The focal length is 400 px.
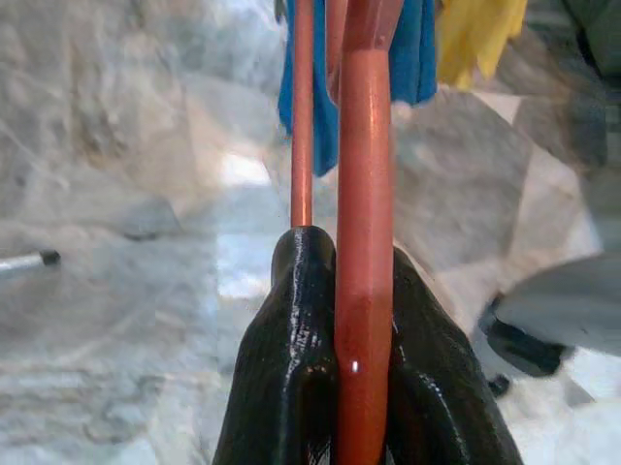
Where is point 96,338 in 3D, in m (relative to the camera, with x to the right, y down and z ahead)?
(-0.443, 0.220, 0.801)

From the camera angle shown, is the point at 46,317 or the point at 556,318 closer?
the point at 556,318

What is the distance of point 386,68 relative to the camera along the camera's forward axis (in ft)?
0.226

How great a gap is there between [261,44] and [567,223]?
902mm

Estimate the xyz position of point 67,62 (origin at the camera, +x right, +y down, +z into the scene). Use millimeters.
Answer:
(-685, -465, 1094)

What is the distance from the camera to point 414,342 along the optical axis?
6.1 cm

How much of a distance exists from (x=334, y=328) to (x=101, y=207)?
0.973 metres

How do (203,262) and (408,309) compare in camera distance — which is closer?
(408,309)

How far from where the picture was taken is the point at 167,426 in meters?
0.730

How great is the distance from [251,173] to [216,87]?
291 millimetres

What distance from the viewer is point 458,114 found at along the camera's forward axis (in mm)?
993

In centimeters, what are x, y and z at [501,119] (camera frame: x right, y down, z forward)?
(46.1, -27.5, 98.4)

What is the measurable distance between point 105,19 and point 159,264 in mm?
816

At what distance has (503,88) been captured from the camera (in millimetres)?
1024

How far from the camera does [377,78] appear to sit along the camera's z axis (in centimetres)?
6.7

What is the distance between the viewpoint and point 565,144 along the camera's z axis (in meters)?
0.951

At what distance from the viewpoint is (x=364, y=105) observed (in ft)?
0.216

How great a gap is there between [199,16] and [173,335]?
92.2 centimetres

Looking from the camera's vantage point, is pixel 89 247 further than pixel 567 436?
Yes

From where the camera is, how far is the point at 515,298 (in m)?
0.405

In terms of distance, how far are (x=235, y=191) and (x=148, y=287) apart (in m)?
0.278

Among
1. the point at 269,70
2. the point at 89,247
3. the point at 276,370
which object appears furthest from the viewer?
the point at 269,70

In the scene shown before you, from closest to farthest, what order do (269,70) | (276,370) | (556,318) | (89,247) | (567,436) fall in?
(276,370) < (556,318) < (567,436) < (89,247) < (269,70)
